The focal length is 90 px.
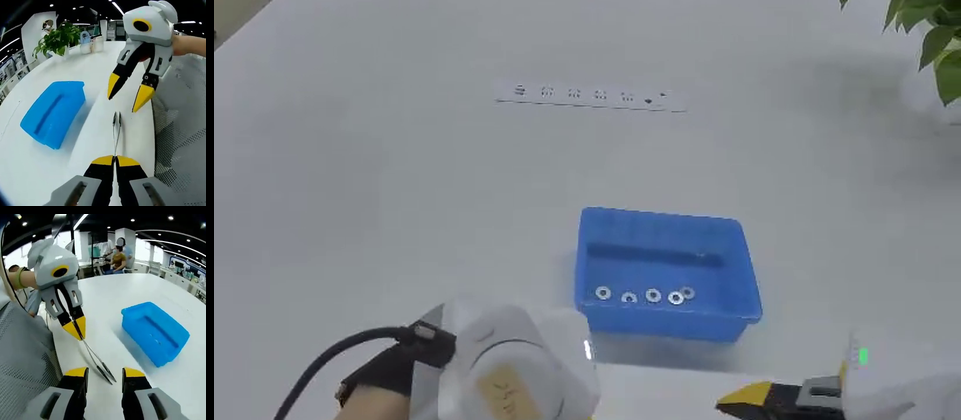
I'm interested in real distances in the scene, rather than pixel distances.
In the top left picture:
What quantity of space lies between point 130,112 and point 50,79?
0.429 meters

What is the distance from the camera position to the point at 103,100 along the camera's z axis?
0.788ft

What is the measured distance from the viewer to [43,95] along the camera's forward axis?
0.710 feet

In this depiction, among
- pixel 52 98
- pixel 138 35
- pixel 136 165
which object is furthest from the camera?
pixel 52 98

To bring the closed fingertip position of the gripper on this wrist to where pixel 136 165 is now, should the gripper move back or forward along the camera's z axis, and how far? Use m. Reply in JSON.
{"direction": "back", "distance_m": 0.040}

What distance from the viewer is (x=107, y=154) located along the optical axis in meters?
0.142

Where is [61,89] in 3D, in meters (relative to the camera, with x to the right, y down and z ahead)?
(-0.132, -0.042, 0.261)

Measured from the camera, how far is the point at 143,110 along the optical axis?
20.0cm

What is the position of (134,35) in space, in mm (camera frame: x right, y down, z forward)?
(49, -119, 118)

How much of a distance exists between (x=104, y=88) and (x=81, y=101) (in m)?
0.089

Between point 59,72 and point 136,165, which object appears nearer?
point 136,165

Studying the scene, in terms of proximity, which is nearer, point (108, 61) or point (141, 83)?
point (141, 83)

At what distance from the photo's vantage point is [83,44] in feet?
1.990

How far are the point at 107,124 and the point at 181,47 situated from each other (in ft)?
0.758

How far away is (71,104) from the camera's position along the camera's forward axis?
190 millimetres

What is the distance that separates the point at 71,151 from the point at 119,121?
119 millimetres

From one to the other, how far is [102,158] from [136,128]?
0.360 feet

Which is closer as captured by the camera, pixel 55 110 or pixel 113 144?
pixel 113 144

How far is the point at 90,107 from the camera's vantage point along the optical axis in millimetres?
229

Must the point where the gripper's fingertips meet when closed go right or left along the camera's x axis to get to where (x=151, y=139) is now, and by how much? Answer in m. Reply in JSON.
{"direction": "right", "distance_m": 0.073}

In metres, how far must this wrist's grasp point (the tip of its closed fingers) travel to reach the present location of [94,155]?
0.058

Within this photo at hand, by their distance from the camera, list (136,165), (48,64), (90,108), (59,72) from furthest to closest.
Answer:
(48,64), (59,72), (90,108), (136,165)

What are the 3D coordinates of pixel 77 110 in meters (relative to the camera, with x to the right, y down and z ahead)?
(-0.063, 0.017, 0.219)

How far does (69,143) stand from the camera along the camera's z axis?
0.540 feet

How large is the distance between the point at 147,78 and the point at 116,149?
13.2cm

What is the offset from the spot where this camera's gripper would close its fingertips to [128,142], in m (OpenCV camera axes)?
(0.026, 0.006, 0.044)

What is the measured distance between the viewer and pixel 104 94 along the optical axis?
25.9cm
